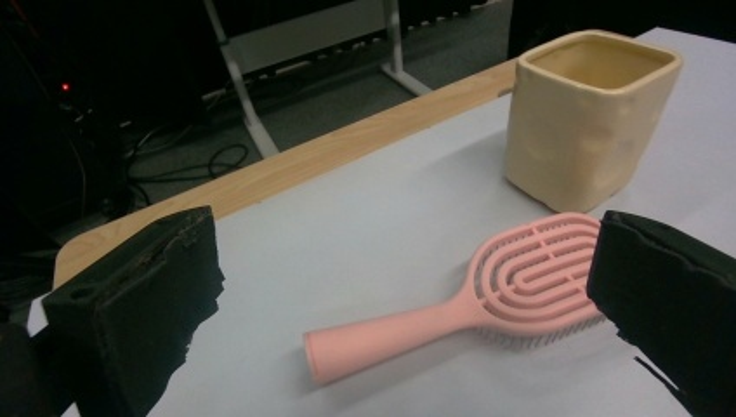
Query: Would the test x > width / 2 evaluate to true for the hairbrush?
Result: yes
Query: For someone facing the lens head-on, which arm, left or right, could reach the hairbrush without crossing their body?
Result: left
